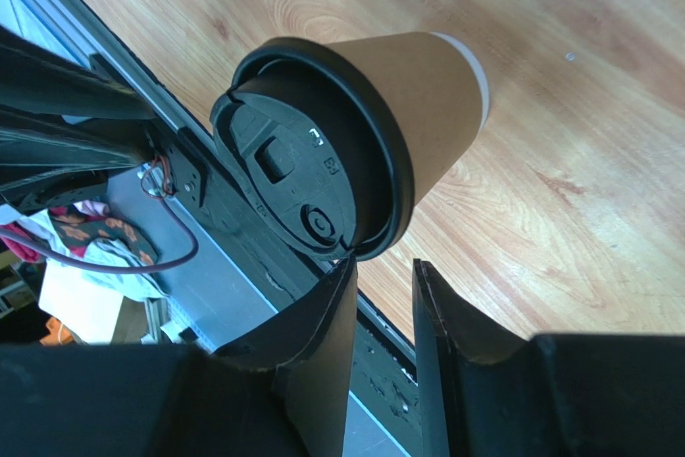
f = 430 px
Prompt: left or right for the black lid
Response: left

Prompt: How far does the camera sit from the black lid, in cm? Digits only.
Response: 13

